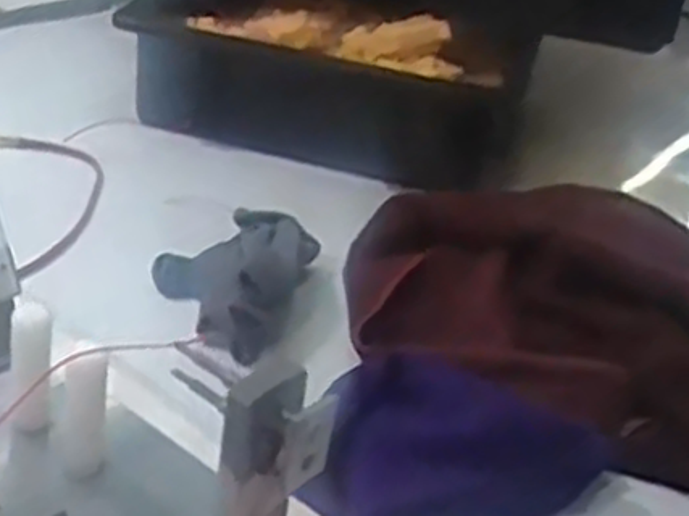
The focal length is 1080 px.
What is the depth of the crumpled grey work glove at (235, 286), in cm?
65.3
